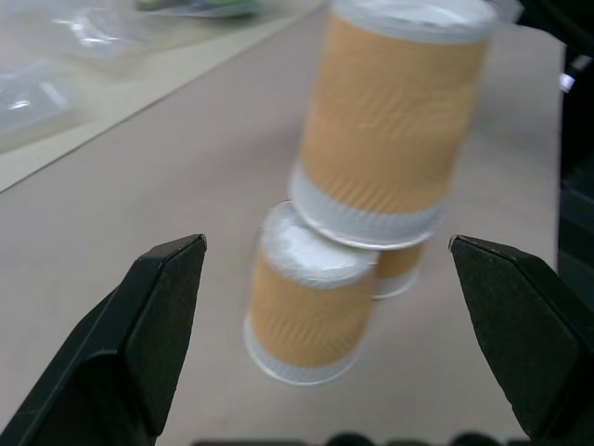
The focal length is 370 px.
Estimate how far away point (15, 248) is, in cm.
23.8
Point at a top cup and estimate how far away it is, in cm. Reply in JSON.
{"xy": [394, 121], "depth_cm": 12.6}
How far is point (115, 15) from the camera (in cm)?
38.7
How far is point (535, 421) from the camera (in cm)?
6.9
